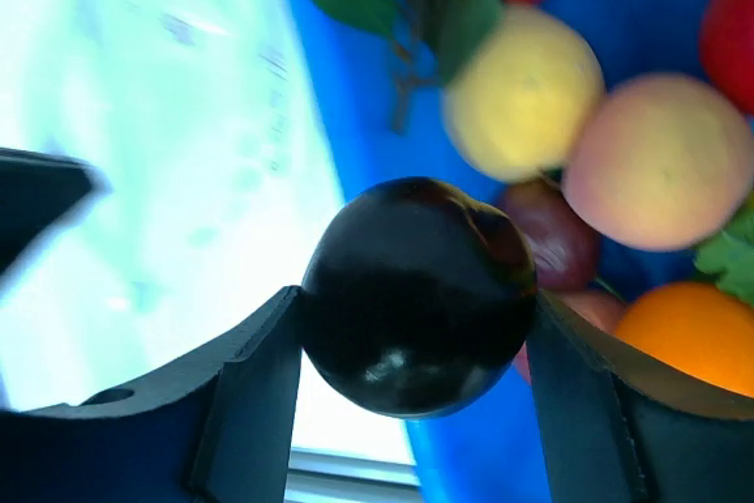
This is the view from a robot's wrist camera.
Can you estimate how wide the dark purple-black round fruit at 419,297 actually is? For the dark purple-black round fruit at 419,297, the width is 2.2 inches.
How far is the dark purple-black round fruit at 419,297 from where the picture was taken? The distance from the camera to the dark purple-black round fruit at 419,297 is 4.6 inches.
